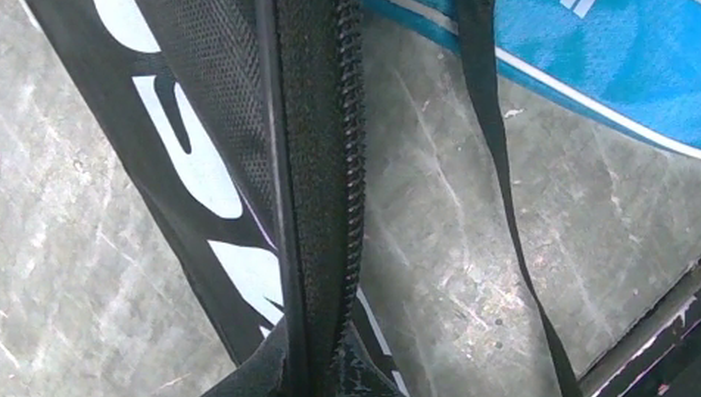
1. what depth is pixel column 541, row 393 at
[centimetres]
~25.1 centimetres
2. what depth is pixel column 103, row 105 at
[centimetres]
~24.4 centimetres
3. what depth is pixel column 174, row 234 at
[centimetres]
~25.0 centimetres
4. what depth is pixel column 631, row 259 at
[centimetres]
~23.7 centimetres
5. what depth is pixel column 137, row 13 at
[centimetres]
~21.8 centimetres
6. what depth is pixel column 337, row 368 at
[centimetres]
~10.2 centimetres
